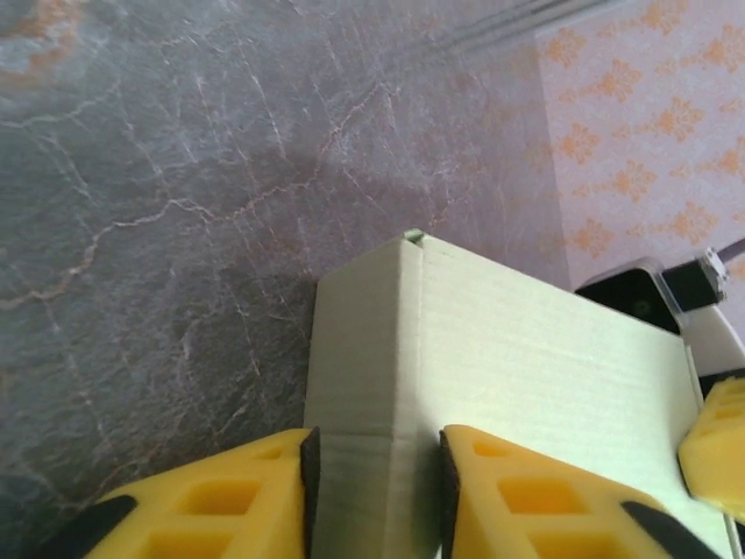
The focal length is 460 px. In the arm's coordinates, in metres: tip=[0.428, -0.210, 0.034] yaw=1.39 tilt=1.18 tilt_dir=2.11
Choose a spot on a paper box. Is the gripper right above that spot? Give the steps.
Paper box: pixel (489, 351)
Going straight down, the gripper lands at: (372, 450)
Error right in the image ≈ 0.024 m
Error up in the image ≈ 0.021 m
Image right, in the arm's axes = (cos(yaw), sin(yaw)) = (cos(1.39), sin(1.39)) = (0.180, 0.984)
Image up, in the arm's axes = (-sin(yaw), cos(yaw)) = (-0.984, 0.180)
Move = error right × image right + error up × image up = 0.024 × (0.180, 0.984) + 0.021 × (-0.984, 0.180) = (-0.016, 0.027) m
New position = tip + move = (0.428, -0.210) + (-0.016, 0.027) = (0.412, -0.183) m
Length of the move = √((-0.016)² + 0.027²) = 0.031 m
Lined up (within 0.02 m)? 0.031 ≥ 0.02, so no
